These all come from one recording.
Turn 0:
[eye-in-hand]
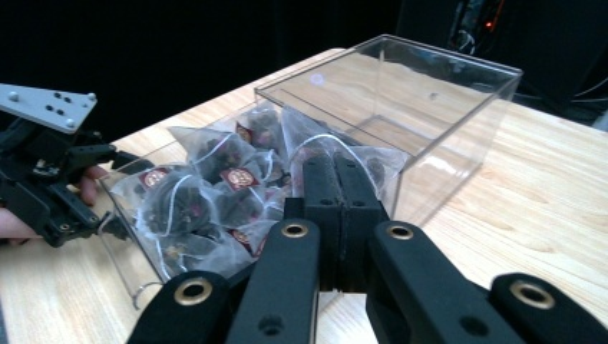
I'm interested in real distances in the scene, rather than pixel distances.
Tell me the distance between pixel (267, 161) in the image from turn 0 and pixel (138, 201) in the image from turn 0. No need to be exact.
9 cm
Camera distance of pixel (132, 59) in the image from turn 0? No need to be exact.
103 cm
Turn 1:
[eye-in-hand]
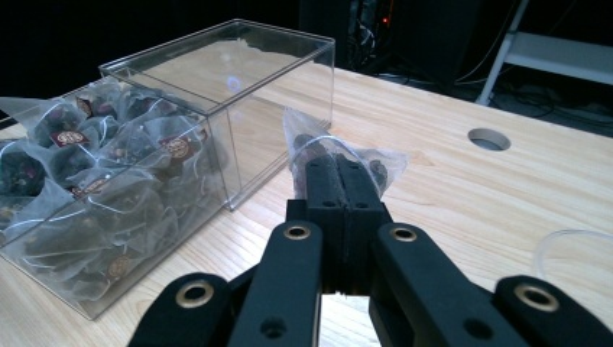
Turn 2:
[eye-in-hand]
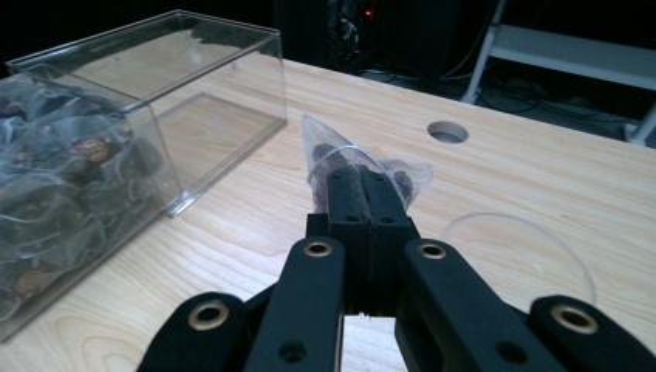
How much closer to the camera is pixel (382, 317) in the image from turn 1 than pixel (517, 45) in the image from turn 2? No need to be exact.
148 cm
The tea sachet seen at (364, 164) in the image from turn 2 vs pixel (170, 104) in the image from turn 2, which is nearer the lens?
the tea sachet seen at (364, 164) in the image from turn 2
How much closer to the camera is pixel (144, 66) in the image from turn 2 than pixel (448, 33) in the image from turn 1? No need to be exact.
111 cm
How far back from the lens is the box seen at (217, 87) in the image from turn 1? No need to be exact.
43 cm
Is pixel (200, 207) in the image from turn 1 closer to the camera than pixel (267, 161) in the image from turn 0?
no
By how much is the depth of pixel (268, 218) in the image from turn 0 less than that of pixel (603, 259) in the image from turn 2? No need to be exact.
8 cm
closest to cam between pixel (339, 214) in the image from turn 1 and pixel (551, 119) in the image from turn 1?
pixel (339, 214) in the image from turn 1
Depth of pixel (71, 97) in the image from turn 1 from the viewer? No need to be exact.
27 cm
